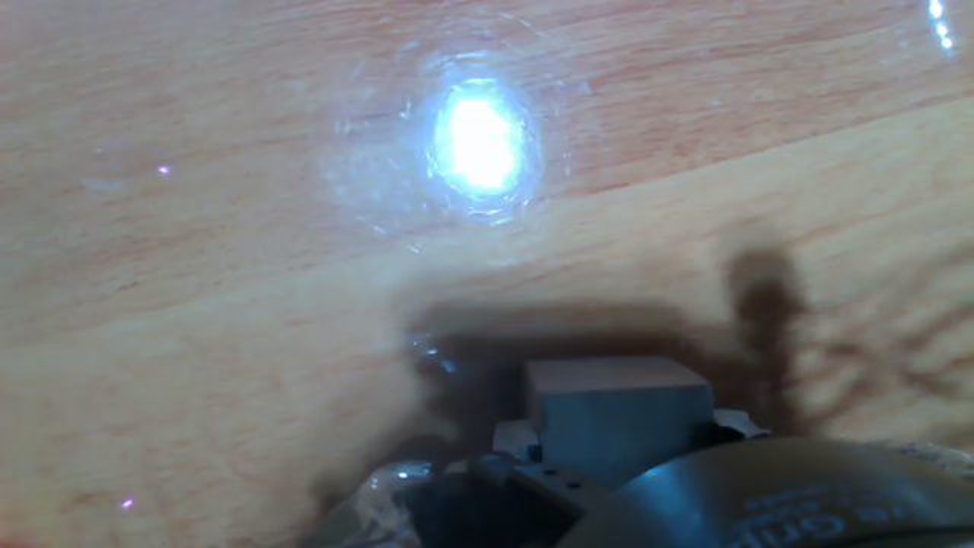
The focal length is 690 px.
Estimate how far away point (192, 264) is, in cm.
23.0
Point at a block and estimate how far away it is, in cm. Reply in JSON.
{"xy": [620, 410], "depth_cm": 17.5}
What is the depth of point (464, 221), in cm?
23.5
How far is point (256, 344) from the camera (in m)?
0.233
